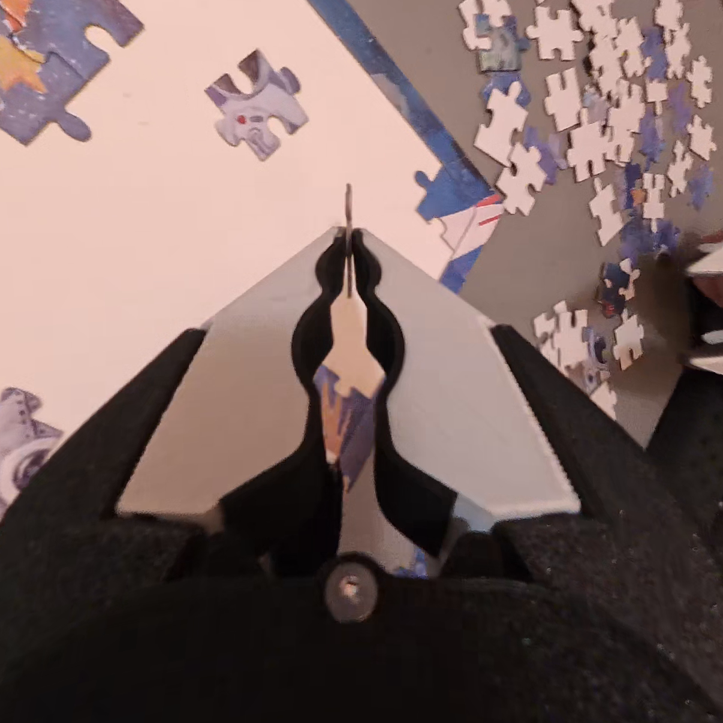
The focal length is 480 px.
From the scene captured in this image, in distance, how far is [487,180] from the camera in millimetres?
238

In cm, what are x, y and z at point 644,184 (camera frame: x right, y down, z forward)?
(19.7, -12.6, 31.8)

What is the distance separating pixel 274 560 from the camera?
0.678ft

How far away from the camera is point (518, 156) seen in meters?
0.24

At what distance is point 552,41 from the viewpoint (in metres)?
0.24

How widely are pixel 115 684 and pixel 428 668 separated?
1.16 inches

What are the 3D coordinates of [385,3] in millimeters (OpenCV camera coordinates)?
(11, -157, 185)

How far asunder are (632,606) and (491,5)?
0.860 feet

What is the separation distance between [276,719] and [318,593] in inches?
0.42

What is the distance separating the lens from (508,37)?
22.4cm

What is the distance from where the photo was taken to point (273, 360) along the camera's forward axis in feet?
0.29

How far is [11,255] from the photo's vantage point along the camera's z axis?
136mm

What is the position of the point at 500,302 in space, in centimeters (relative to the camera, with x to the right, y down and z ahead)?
(7.5, -3.5, 25.7)

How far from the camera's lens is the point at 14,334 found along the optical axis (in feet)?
0.46

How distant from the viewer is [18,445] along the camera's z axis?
14.9cm
